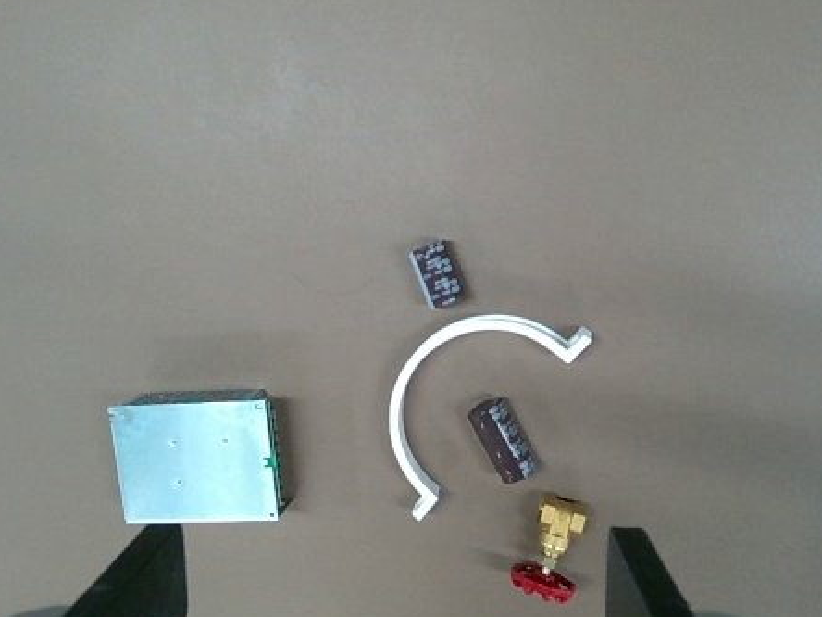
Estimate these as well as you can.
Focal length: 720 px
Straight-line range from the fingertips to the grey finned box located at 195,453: 17 in.
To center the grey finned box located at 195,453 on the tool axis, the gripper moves 7 in left and 4 in down.
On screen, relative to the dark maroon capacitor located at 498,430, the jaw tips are lower.
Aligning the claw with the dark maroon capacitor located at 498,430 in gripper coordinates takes 2 in right and 3 in down.
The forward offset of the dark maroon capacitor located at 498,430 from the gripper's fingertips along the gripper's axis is 15 in.
